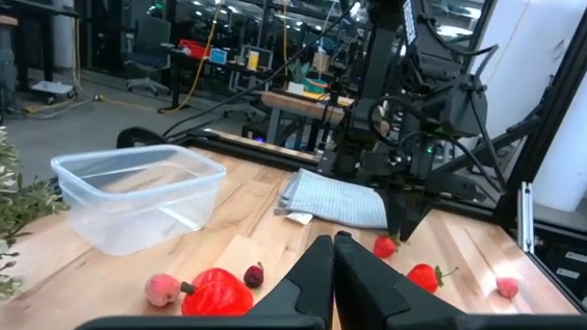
**To make the small red fruit at pixel (x=253, y=276)'s bounding box enclose the strawberry at pixel (x=427, y=276) as well, do you extend it on the right or left side?**
right

**If you cropped inward from the right edge of this photo, which would be cut off first, the small red fruit at pixel (x=253, y=276) or the strawberry at pixel (x=427, y=276)?**
the strawberry

